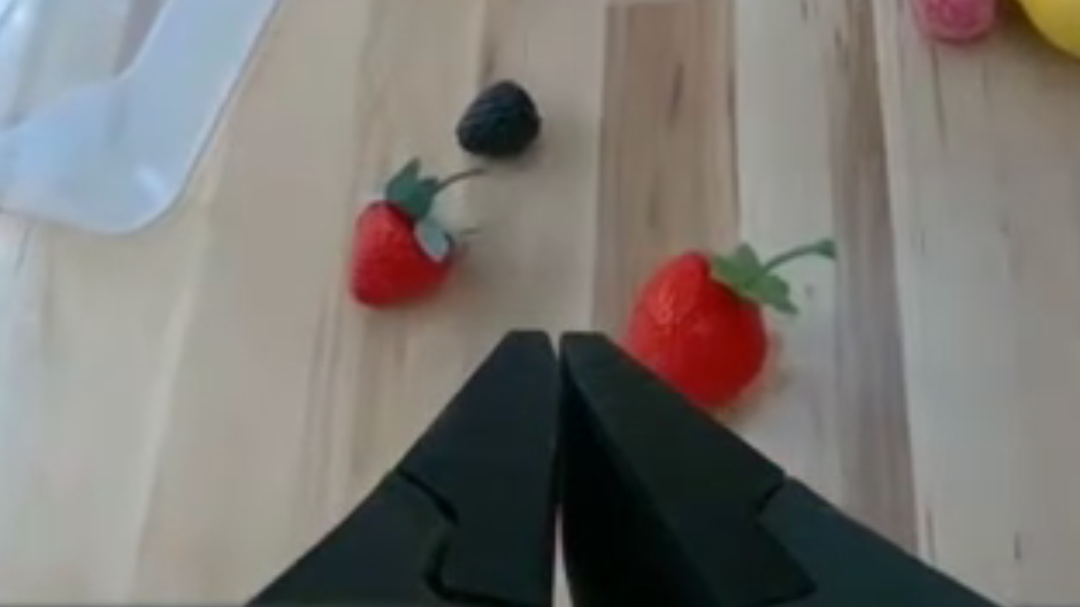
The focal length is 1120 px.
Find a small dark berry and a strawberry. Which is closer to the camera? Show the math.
Small dark berry: at (498, 129), depth ≈ 35.0 cm
Strawberry: at (695, 336), depth ≈ 28.9 cm
Comparison: 28.9 < 35.0
Answer: strawberry
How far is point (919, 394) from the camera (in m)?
0.30
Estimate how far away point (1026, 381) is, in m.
0.29
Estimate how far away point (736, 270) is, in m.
0.29
